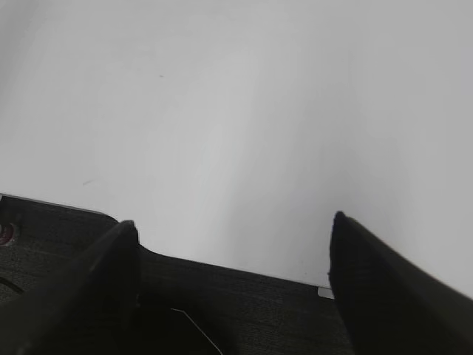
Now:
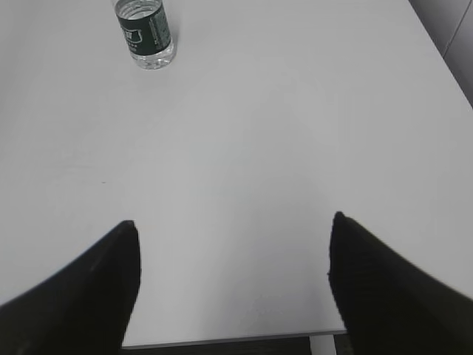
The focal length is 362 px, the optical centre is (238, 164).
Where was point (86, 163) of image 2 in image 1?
[149, 55]
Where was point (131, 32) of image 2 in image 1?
out of view
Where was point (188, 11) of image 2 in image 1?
out of view
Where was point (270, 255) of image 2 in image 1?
[323, 208]
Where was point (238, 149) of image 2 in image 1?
[317, 77]
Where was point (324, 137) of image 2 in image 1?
[424, 86]
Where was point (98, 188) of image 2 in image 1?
[158, 87]
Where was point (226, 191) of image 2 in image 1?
[292, 125]
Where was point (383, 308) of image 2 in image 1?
on the gripper
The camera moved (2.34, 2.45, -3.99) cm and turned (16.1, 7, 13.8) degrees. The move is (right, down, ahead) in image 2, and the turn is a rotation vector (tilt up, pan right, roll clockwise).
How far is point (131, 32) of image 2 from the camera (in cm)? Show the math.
Same point in image 1: out of view, so can't triangulate
Depth by eye ≈ 44.1 cm
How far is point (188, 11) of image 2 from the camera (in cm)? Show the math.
Same point in image 1: out of view, so can't triangulate
Depth by eye ≈ 58.2 cm
